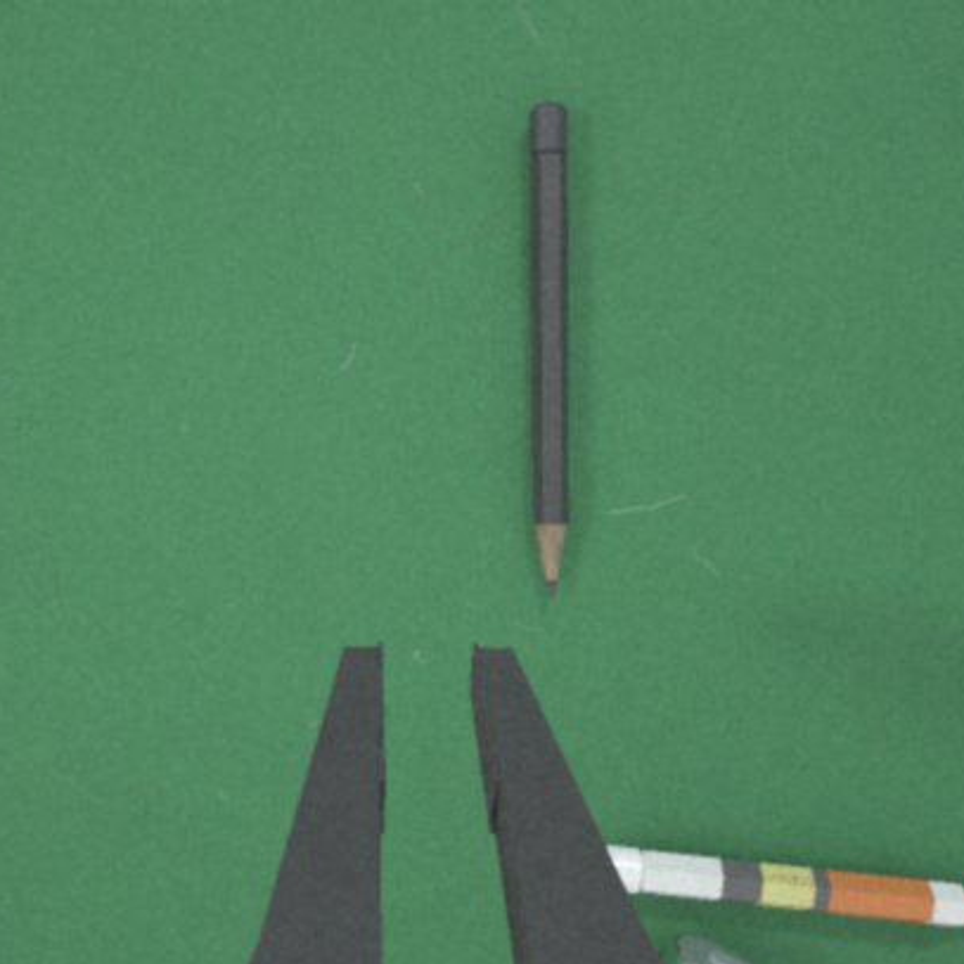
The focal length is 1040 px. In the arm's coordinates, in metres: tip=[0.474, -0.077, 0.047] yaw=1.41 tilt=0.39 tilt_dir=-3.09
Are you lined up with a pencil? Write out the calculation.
Pencil: pixel (550, 330)
Going straight down, the gripper lands at: (436, 593)
Offset right in the image: about 0.023 m
Offset up in the image: about 0.058 m
Image right, in the arm's axes = (cos(yaw), sin(yaw)) = (cos(1.41), sin(1.41)) = (0.160, 0.987)
Image up, in the arm's axes = (-sin(yaw), cos(yaw)) = (-0.987, 0.160)
Move = offset right * image right + offset up * image up = 0.023 * (0.160, 0.987) + 0.058 * (-0.987, 0.160) = (-0.054, 0.032) m
Goal = tip + move = (0.474, -0.077) + (-0.054, 0.032) = (0.420, -0.045) m
Length of the move = sqrt((-0.054)^2 + 0.032^2) = 0.063 m
Lined up (within 0.02 m)? 0.063 >= 0.02, so no
